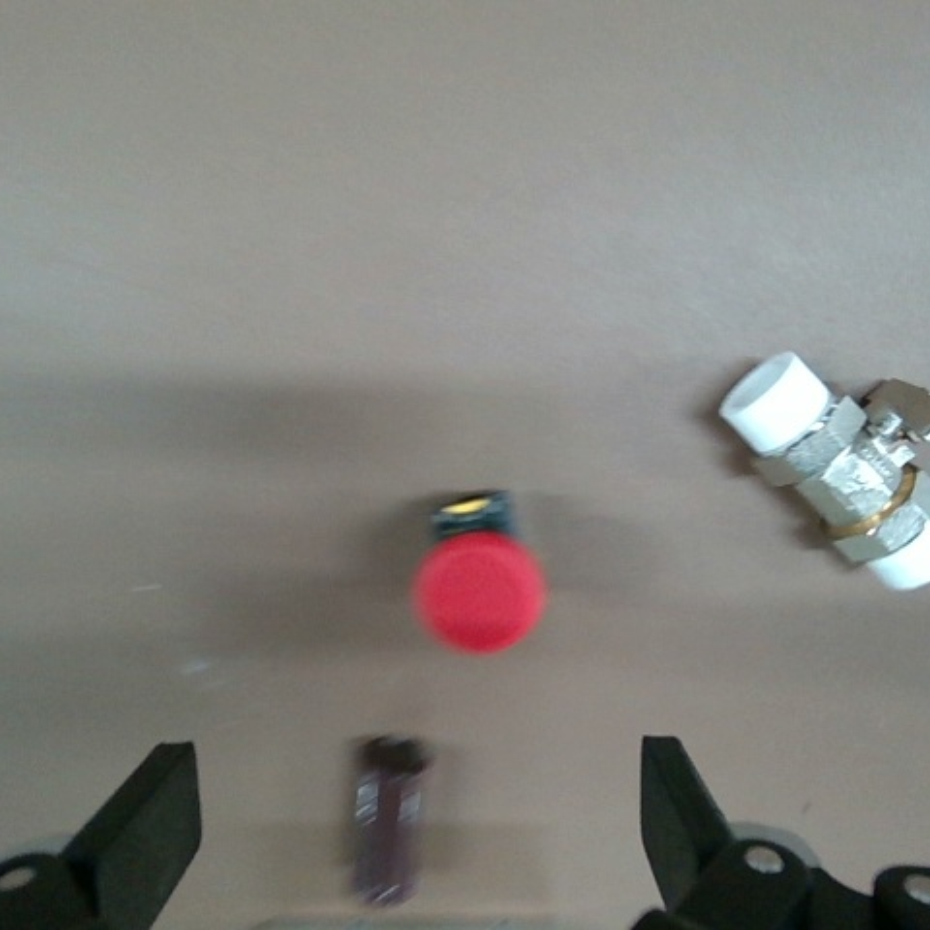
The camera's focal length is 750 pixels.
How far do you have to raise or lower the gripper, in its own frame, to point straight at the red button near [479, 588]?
Up: 2.2 cm.

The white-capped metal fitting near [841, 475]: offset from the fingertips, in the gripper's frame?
Right: 13.9 cm / up: 5.3 cm / forward: 10.0 cm.

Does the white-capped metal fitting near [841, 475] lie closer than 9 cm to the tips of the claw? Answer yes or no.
No.

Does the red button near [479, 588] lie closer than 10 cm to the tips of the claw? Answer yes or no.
Yes.

